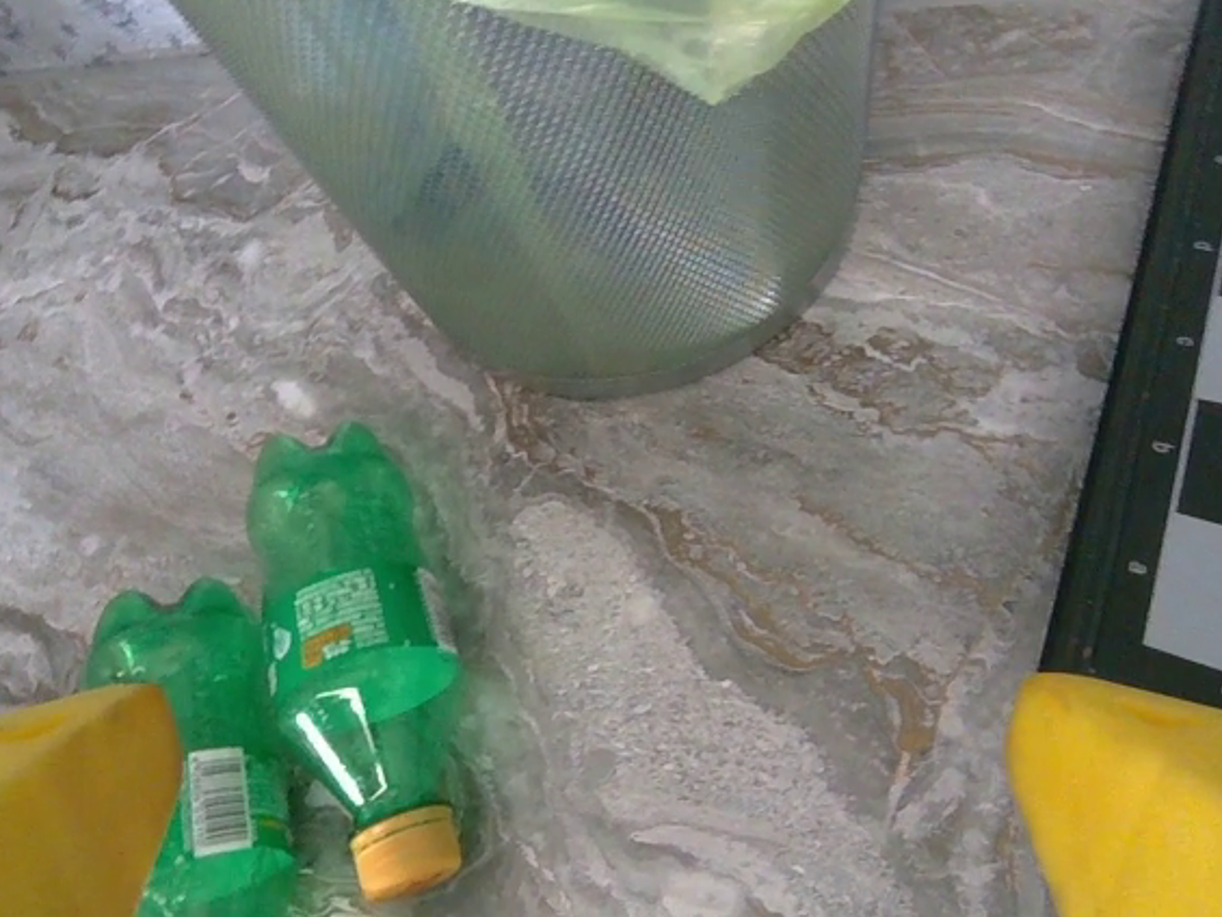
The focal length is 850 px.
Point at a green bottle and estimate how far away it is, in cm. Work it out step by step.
Pixel: (357, 641)
Edge pixels: (271, 678), (453, 648)
Apparent size = √((453 - 271)² + (678 - 648)²) = 184 px
Real size ≈ 5.7 cm
Depth = focal length × real size / apparent size = 850 × 5.7 / 184 = 26.3 cm
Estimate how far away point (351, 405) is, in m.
0.39
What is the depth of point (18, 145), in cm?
59.0
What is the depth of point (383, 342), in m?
0.40
